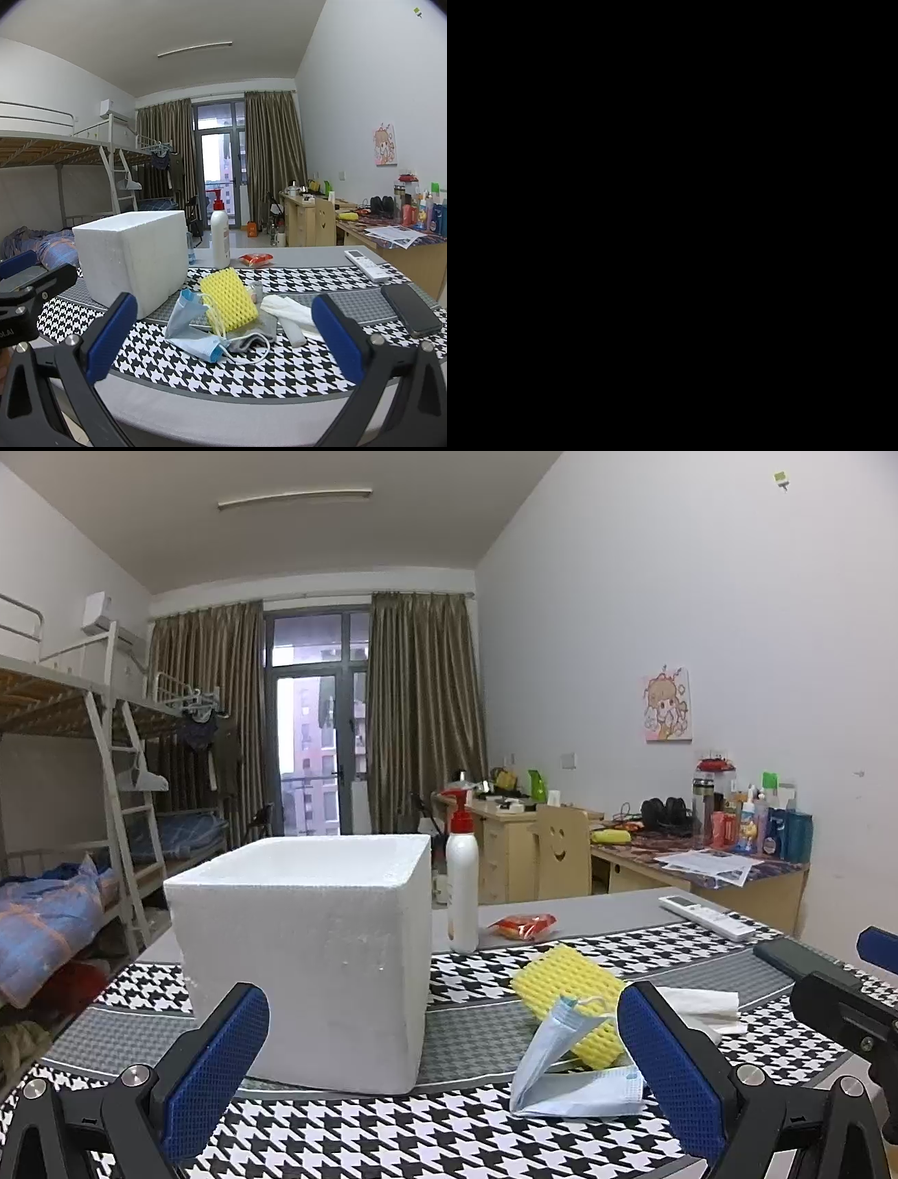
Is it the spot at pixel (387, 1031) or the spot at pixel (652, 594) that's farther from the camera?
the spot at pixel (652, 594)

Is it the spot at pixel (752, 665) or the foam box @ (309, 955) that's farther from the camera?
the spot at pixel (752, 665)

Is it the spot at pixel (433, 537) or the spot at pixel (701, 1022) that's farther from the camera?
the spot at pixel (433, 537)

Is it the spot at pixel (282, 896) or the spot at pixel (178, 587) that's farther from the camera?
the spot at pixel (178, 587)

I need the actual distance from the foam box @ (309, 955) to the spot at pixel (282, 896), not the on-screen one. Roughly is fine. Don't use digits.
four centimetres

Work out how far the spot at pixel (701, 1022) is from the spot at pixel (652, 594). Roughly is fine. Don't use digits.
one hundred eighty-five centimetres

